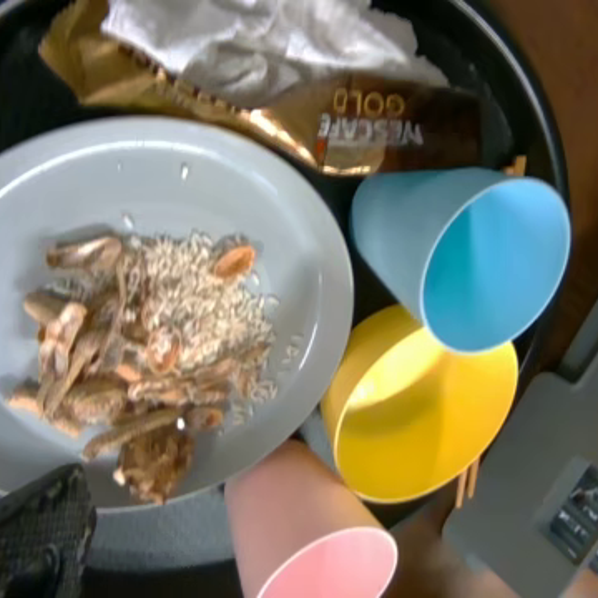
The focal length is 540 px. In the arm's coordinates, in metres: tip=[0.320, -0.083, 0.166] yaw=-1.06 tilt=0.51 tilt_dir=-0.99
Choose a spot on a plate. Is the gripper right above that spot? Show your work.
Plate: pixel (148, 176)
Going straight down, the gripper lands at: (165, 236)
Error right in the image: about -0.004 m
Error up in the image: about 0.025 m
Image right, in the arm's axes = (cos(yaw), sin(yaw)) = (cos(-1.06), sin(-1.06)) = (0.489, -0.872)
Image up, in the arm's axes = (-sin(yaw), cos(yaw)) = (0.872, 0.489)
Move = error right * image right + error up * image up = -0.004 * (0.489, -0.872) + 0.025 * (0.872, 0.489) = (0.020, 0.016) m
Goal = tip + move = (0.320, -0.083) + (0.020, 0.016) = (0.340, -0.067) m
Length of the move = sqrt(0.020^2 + 0.016^2) = 0.026 m
Lined up (within 0.02 m)? 0.026 >= 0.02, so no
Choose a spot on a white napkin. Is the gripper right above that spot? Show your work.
White napkin: pixel (248, 49)
Going straight down, the gripper lands at: (165, 236)
Error right in the image: about 0.030 m
Error up in the image: about 0.072 m
Image right, in the arm's axes = (cos(yaw), sin(yaw)) = (cos(-1.06), sin(-1.06)) = (0.489, -0.872)
Image up, in the arm's axes = (-sin(yaw), cos(yaw)) = (0.872, 0.489)
Move = error right * image right + error up * image up = 0.030 * (0.489, -0.872) + 0.072 * (0.872, 0.489) = (0.077, 0.009) m
Goal = tip + move = (0.320, -0.083) + (0.077, 0.009) = (0.397, -0.074) m
Length of the move = sqrt(0.077^2 + 0.009^2) = 0.078 m
Lined up (within 0.02 m)? 0.078 >= 0.02, so no
